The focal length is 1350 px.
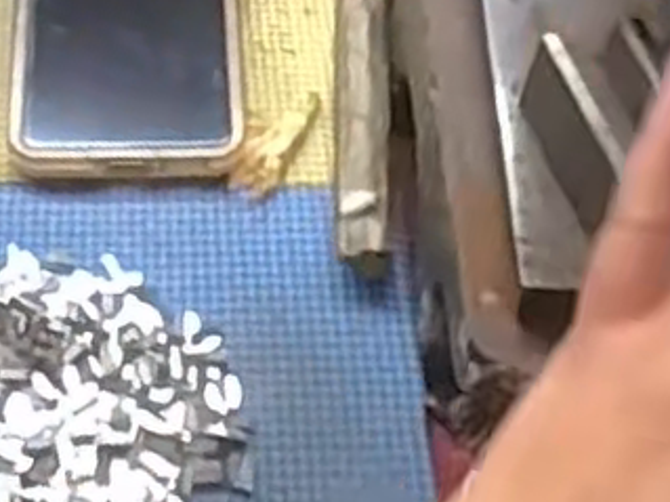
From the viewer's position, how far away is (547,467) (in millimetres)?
267

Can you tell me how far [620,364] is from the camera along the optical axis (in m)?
0.268

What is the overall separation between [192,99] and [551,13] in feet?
0.408

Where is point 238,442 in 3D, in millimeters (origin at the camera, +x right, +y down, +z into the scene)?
(-28, 54, 389)

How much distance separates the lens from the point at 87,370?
0.389 metres

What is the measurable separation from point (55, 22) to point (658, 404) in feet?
0.893

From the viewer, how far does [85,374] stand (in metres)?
0.388

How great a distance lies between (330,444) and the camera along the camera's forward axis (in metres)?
0.394

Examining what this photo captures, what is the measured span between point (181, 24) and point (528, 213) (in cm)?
16.3

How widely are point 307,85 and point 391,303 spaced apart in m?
0.088

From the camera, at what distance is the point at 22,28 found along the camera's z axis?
0.453 m

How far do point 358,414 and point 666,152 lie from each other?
152mm

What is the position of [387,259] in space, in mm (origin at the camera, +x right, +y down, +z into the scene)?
(16, 2, 415)

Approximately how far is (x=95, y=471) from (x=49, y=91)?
13.2cm

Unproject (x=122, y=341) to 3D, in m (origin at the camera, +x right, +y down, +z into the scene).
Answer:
(-0.062, 0.026, 0.396)

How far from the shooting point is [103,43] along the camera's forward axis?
451 millimetres

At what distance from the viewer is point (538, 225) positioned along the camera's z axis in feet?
1.141

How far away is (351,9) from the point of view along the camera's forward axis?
0.464 metres
